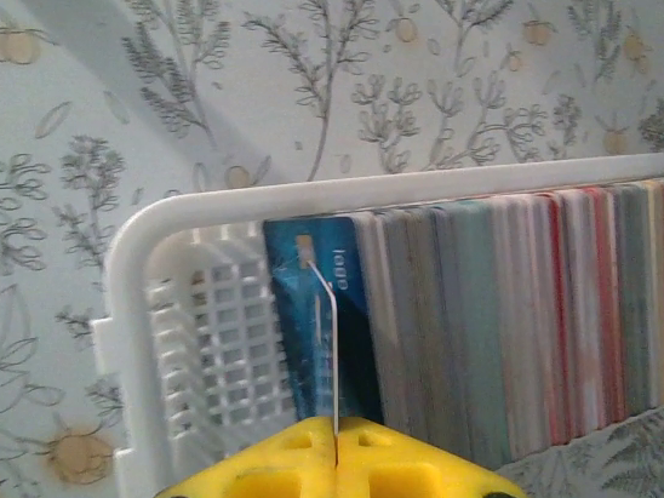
Find the distance between point (x=16, y=481) and the camera. Use inches.
Answer:
5.7
For this image, is point (x=348, y=51) less than 3 in away from the camera?
Answer:
No
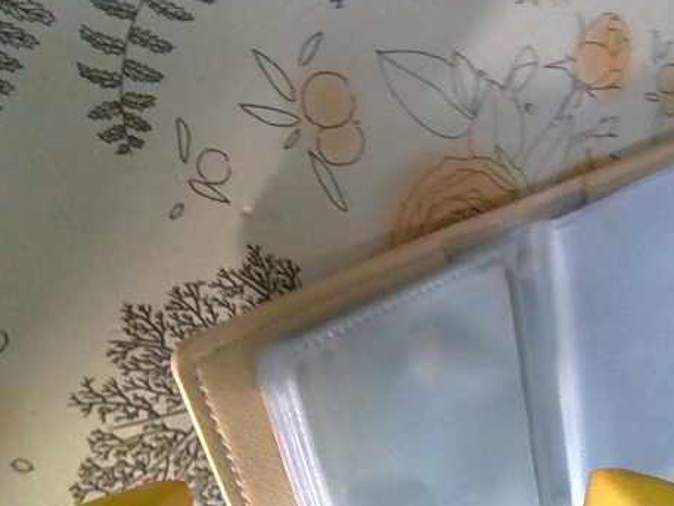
Find the distance between point (x=483, y=46) and the camera. Use inches.
Answer:
4.8
For this image, is point (x=160, y=104) less than 9 in away from the camera?
Answer:
Yes
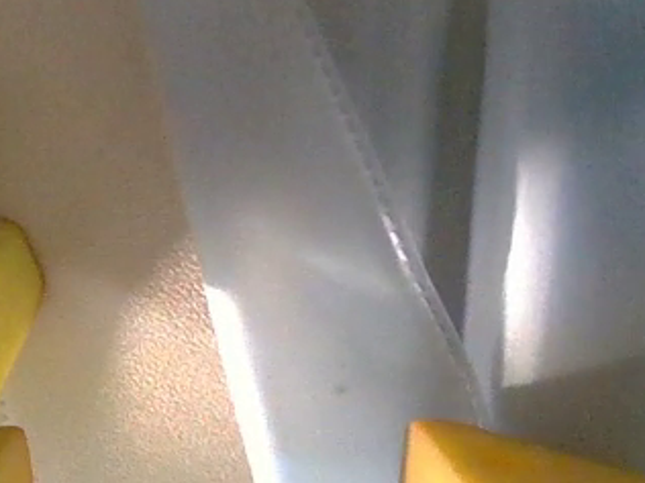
Find the distance between point (x=205, y=284) and the camera. Use inches.
Answer:
4.2
For this image, is point (x=60, y=72) less than 7.1 in away from the camera?
Answer:
Yes
